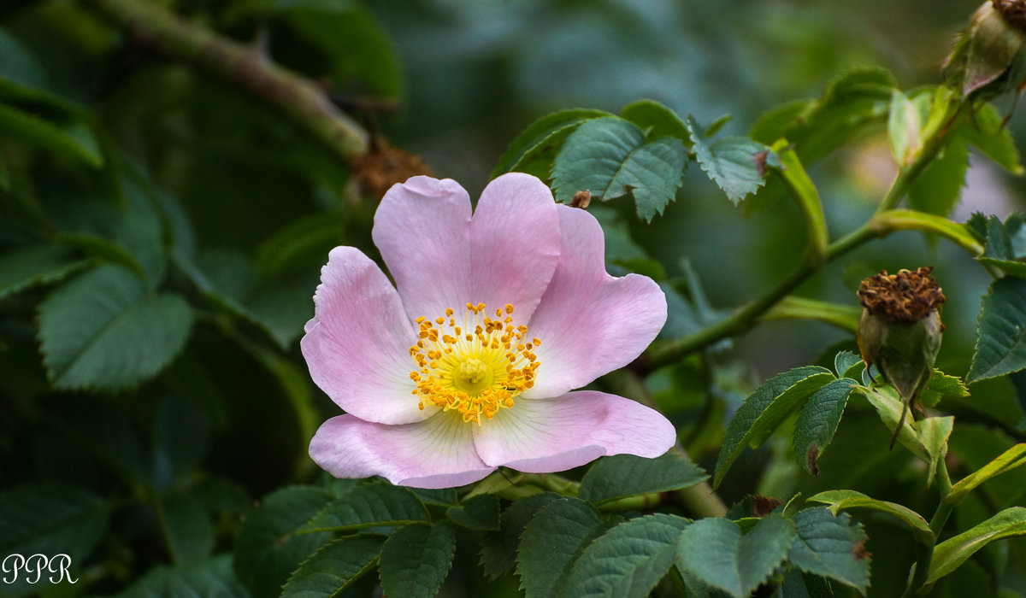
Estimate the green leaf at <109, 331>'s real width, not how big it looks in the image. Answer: About 2.0 centimetres, judging by the image.
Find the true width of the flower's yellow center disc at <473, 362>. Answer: Around 1.8 centimetres, I'd say.
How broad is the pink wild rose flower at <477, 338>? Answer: Around 5.2 centimetres across.
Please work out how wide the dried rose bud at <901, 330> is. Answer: 1.0 centimetres or so.
